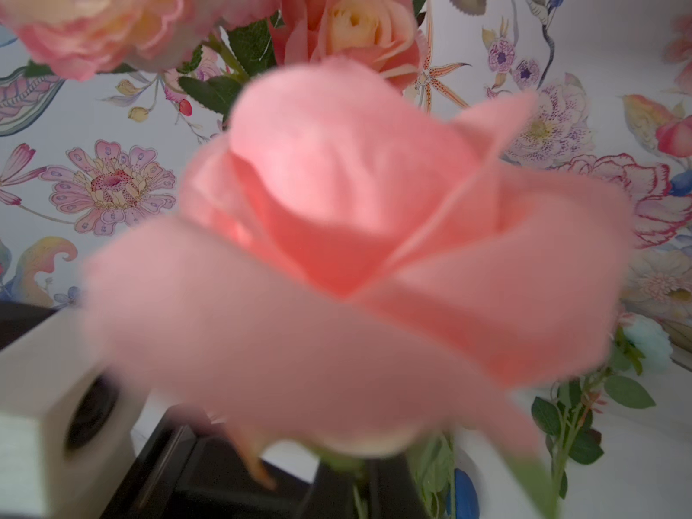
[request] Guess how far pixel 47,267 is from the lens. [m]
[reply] 0.453
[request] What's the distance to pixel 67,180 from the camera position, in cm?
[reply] 41.6
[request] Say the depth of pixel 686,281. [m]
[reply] 0.333
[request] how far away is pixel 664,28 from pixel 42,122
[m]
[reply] 0.684
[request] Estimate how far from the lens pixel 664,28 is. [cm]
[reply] 24.2
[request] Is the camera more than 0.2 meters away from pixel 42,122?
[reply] yep
